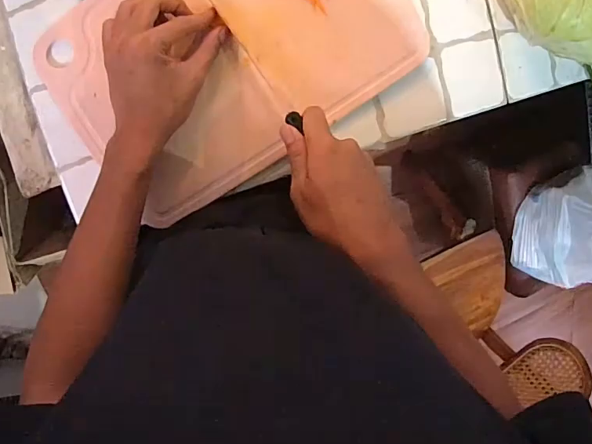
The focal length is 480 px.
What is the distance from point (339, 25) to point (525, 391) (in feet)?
3.37

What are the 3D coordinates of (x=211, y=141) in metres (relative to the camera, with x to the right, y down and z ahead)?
(-0.081, -0.077, 0.455)

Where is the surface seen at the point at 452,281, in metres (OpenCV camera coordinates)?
(0.409, 0.158, 1.217)

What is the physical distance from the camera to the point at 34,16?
381 millimetres

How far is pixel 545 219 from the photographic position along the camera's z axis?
44.08 inches

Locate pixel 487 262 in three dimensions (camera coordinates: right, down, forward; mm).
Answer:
(511, 110, 1218)

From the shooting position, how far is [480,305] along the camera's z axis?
1275mm

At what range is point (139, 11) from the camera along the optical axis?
36.7 centimetres

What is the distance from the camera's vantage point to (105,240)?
1.194ft

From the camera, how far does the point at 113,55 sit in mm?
377

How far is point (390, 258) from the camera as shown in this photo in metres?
0.39

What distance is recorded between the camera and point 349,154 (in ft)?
1.33

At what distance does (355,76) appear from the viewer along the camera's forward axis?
0.46 m
